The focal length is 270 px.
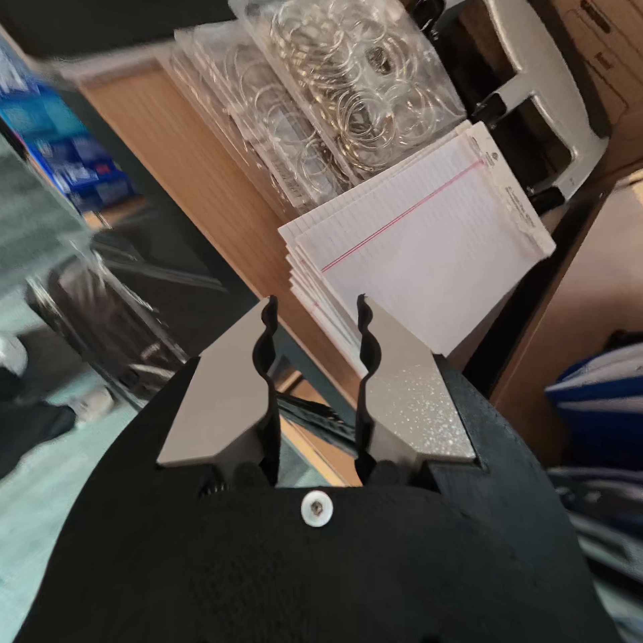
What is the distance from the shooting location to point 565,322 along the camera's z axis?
307 millimetres

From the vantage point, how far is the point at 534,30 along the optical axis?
0.920 ft

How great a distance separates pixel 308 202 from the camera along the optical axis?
20.4cm

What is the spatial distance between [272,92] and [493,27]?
0.837ft

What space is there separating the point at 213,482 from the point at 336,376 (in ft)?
0.518

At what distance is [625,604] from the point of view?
11.0 centimetres

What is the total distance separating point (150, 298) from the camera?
586 millimetres

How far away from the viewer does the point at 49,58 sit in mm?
162

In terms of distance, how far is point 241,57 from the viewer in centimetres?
19.8

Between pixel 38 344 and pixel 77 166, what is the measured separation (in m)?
0.861

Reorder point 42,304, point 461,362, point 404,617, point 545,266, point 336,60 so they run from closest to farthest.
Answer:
point 404,617 → point 336,60 → point 461,362 → point 545,266 → point 42,304

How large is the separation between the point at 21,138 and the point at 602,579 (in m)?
0.771

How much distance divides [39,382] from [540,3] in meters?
1.567

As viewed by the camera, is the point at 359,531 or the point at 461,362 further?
the point at 461,362

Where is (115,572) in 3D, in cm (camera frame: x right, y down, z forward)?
(-3.3, 4.0, 4.3)

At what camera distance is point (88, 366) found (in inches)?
41.82

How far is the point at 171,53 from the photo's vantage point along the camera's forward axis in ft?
0.633

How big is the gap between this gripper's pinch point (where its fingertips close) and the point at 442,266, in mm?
110

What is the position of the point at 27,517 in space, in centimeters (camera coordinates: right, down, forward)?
(-101.1, 67.5, 92.9)

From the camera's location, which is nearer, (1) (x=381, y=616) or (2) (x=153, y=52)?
(1) (x=381, y=616)

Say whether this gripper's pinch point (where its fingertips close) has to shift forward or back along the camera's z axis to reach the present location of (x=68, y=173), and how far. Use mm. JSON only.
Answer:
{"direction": "forward", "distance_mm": 367}

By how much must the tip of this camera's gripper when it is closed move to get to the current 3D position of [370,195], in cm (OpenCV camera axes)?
(3.6, -7.6, 3.7)

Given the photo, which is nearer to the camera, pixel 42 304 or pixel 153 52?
pixel 153 52

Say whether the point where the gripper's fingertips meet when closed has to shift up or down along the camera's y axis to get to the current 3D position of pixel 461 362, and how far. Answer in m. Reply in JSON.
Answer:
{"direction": "down", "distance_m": 0.054}

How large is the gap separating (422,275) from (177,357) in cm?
57.9

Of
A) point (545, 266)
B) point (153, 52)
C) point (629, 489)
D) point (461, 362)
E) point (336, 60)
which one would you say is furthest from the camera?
point (545, 266)

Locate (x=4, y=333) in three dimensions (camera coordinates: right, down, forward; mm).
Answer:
(-1107, 40, 941)
